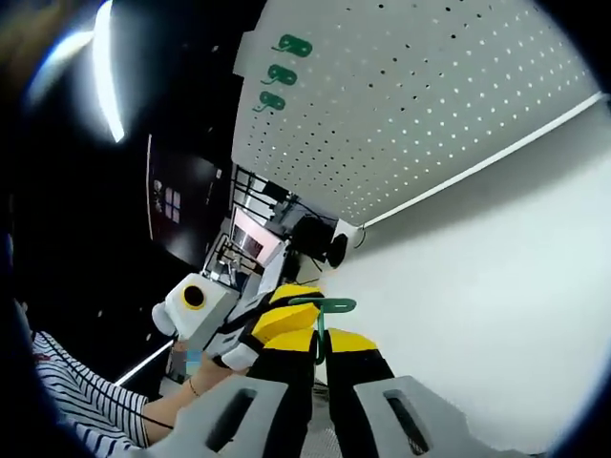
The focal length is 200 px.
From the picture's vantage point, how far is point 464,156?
229mm

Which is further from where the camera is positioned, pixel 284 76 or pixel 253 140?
pixel 253 140

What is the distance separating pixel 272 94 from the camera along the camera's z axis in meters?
0.249

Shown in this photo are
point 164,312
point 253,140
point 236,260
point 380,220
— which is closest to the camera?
point 164,312

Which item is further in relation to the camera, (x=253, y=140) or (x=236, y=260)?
(x=236, y=260)

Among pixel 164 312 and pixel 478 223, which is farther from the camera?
pixel 478 223

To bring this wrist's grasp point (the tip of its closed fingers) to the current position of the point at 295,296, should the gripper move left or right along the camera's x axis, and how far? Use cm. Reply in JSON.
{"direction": "left", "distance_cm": 2.8}

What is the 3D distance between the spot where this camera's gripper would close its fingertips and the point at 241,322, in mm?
112

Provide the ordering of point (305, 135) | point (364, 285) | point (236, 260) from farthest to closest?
point (236, 260) > point (364, 285) > point (305, 135)

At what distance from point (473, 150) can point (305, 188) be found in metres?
0.347

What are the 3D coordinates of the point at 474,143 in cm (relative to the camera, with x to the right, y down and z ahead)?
(22.4, -12.9, 20.0)

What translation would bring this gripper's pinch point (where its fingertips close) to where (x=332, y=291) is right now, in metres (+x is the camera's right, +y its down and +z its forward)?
(0.028, 0.093, 0.380)

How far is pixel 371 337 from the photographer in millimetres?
299

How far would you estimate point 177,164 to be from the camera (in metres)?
0.533

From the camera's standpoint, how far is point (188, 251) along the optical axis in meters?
0.815

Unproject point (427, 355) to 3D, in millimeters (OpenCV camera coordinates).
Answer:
(136, 151, 191)

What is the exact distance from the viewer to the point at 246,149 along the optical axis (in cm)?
38.2

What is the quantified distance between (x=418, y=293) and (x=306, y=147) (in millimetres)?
301

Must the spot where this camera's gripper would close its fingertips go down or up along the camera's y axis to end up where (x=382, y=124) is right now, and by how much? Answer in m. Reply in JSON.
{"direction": "up", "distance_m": 0.211}

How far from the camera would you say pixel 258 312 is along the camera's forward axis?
178mm

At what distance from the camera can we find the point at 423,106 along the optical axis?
0.638ft

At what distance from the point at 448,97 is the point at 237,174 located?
577.7 cm

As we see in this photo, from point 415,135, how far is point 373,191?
15.5 cm

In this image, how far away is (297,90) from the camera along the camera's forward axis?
9.19 inches

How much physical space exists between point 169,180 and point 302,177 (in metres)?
0.537

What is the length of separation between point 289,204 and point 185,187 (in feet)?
7.434

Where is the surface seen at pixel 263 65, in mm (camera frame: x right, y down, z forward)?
(-77, -238, 202)
